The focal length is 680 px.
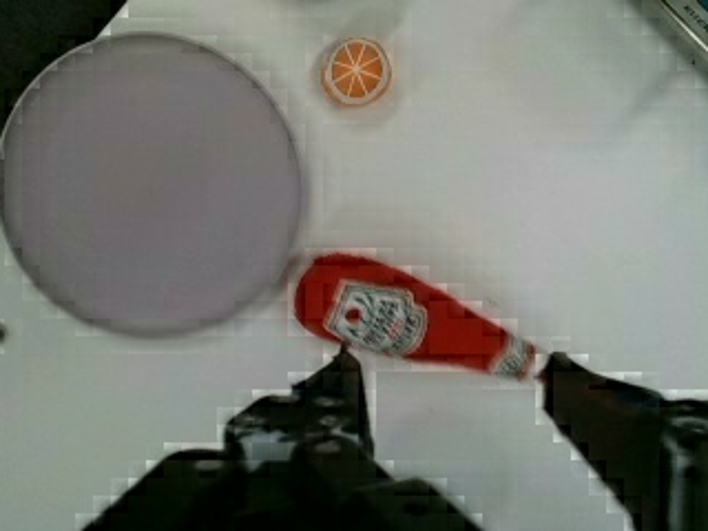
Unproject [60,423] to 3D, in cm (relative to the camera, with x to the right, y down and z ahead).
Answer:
(-23.5, 12.7, 54.2)

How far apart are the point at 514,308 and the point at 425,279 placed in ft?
0.256

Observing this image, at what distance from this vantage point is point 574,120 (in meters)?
0.583

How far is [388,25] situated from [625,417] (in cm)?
47.2

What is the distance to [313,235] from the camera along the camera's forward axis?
0.562 meters

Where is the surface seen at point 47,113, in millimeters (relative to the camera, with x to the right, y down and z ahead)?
(-237, -117, 518)

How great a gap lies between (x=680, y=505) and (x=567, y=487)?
0.503 meters

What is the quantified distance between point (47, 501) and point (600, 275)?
492 mm

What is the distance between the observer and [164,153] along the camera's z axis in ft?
1.757

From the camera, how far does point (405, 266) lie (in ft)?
1.872

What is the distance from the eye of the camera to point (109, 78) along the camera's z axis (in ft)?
1.714

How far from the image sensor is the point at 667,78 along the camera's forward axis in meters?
0.594

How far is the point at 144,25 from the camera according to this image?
1.740ft

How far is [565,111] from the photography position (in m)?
0.582

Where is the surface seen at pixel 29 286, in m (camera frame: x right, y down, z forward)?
(-0.260, 0.017, 0.539)

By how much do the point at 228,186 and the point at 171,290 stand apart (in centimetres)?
9.5

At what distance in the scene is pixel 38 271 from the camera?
1.731 feet

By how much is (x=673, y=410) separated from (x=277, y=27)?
48.4cm
